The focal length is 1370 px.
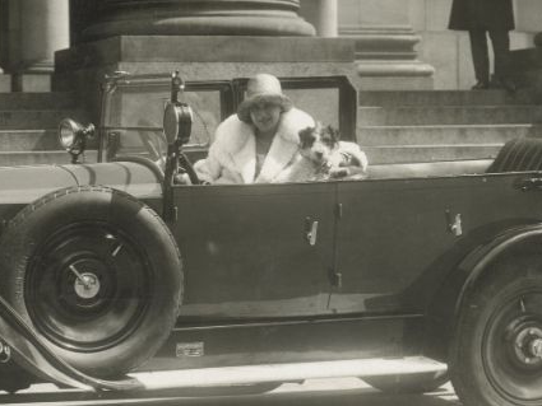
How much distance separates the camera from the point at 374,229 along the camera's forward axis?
21.9 ft

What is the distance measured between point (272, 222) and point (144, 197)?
24.2 inches

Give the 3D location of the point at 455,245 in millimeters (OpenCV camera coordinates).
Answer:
(918, 209, 6841)

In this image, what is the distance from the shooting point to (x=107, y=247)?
6.11m

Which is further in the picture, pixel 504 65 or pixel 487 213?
pixel 504 65

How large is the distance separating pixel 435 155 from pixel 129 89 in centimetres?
513

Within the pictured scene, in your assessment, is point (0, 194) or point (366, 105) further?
point (366, 105)

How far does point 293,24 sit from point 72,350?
19.4 ft

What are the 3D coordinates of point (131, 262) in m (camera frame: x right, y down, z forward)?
(-0.62, 0.27, 6.12)

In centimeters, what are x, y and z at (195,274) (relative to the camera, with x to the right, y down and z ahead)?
(-35, 33, 638)

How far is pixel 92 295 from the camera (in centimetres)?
611

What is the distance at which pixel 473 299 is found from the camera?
22.0 ft

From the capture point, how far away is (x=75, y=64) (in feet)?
39.4

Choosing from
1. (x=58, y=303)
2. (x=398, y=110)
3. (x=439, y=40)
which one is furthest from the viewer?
(x=439, y=40)

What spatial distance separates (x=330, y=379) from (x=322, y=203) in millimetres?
2148

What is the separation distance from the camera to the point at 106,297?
6.13 m

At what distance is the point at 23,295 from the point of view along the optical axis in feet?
19.7

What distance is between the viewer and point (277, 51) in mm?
11185

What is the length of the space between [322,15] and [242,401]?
6.92m

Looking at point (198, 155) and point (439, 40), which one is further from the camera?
point (439, 40)

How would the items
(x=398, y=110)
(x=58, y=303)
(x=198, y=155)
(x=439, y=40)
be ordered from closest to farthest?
(x=58, y=303) < (x=198, y=155) < (x=398, y=110) < (x=439, y=40)

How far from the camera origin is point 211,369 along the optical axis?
6355mm

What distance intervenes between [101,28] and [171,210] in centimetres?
549
